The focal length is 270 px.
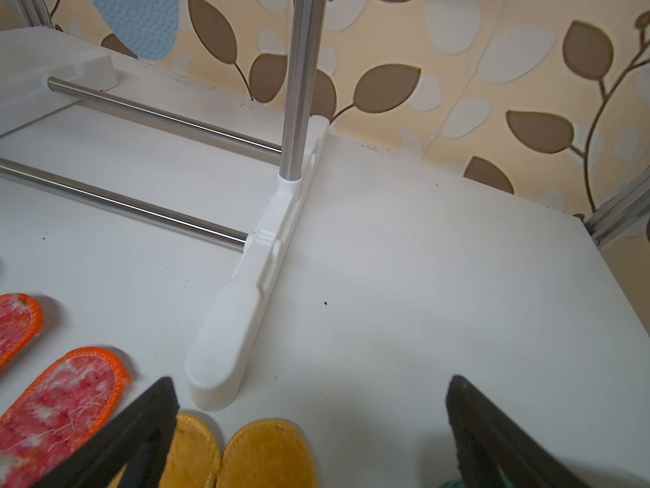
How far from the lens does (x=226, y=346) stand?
174 millimetres

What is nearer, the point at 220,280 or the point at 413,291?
the point at 220,280

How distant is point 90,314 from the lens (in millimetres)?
205

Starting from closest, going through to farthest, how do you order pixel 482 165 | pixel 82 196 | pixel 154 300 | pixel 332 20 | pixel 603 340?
pixel 154 300
pixel 82 196
pixel 603 340
pixel 332 20
pixel 482 165

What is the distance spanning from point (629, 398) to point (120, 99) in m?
0.666

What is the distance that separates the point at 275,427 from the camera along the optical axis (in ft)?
0.604

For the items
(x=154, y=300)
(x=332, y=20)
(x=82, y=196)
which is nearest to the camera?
(x=154, y=300)

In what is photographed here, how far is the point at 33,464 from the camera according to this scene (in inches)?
5.60

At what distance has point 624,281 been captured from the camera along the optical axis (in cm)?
42.8

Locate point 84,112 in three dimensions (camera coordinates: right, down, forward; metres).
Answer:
(-0.352, -0.179, 0.374)

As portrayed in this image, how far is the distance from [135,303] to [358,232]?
0.783 feet

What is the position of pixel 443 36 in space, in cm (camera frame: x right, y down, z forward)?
(16.7, -27.5, 39.4)

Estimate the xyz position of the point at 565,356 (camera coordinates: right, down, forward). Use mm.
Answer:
(238, 104, 288)

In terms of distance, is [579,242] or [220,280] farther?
[579,242]

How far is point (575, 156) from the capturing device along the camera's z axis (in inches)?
17.49

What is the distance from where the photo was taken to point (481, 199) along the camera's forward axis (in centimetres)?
46.3

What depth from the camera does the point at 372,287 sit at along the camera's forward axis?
0.288 metres

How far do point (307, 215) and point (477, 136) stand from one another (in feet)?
1.058

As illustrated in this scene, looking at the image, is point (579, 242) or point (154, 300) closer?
point (154, 300)

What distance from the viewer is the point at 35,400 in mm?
161

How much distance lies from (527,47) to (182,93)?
0.545 metres

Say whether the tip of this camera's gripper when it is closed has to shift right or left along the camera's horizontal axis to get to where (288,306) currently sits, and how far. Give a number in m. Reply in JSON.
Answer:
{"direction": "left", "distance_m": 0.029}

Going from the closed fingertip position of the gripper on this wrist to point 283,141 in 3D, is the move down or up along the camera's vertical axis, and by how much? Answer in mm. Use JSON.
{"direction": "up", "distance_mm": 136}

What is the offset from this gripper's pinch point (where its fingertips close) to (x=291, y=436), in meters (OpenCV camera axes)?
(-0.018, 0.070, 0.087)

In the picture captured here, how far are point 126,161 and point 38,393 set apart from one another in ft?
0.844

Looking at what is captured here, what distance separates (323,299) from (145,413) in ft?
0.631

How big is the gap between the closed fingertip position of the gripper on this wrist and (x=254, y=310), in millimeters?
111
